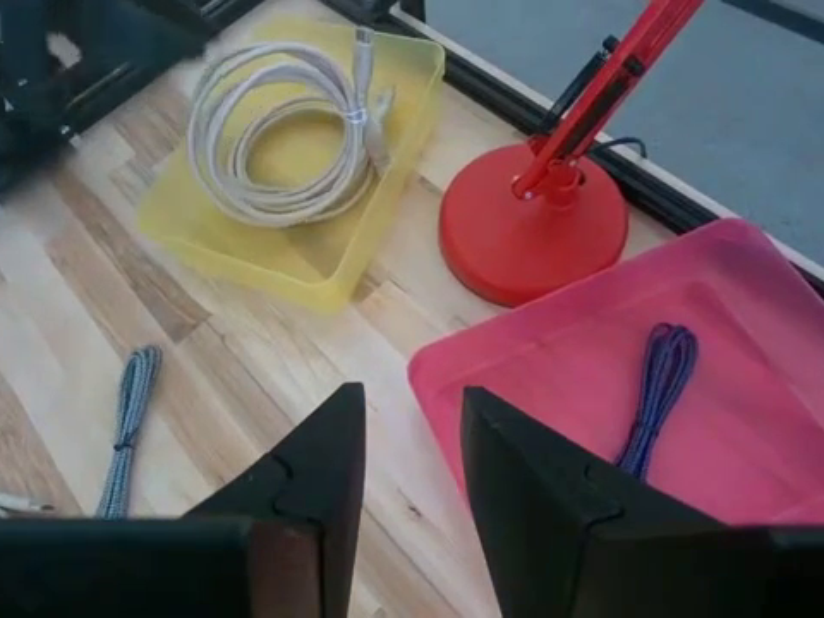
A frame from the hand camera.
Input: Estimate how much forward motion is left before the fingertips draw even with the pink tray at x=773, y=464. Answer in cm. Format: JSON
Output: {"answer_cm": 21.2}
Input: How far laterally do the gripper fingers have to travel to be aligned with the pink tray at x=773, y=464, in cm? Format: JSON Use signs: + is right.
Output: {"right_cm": 25.9}
